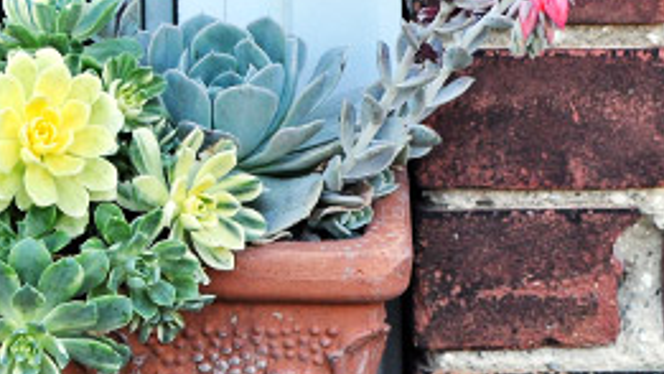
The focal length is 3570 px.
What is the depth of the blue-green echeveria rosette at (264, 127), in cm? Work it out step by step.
Edge pixels: (268, 17), (268, 234)
True span ≈ 9.1 cm
Span in pixels = 234 − 17 = 217 px
Distance from the camera = focal length × true span ÷ span in pixels = 3570 × 9.1 ÷ 217 = 149.7 cm
